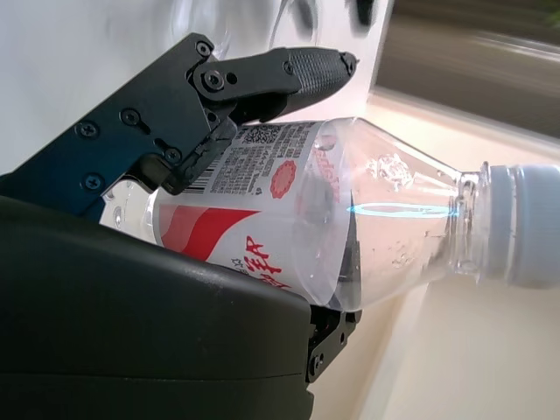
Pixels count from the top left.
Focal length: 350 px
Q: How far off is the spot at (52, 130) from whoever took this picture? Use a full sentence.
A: The spot at (52, 130) appears at a camera distance of 0.205 m.
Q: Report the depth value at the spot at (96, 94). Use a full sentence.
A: The distance between the camera and the spot at (96, 94) comes out to 0.222 m.
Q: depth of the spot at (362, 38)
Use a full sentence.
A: From the viewpoint of this photo, the spot at (362, 38) is 0.566 m away.
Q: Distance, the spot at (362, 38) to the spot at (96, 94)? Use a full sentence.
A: Measured point to point, the spot at (362, 38) and the spot at (96, 94) are 0.473 m apart.
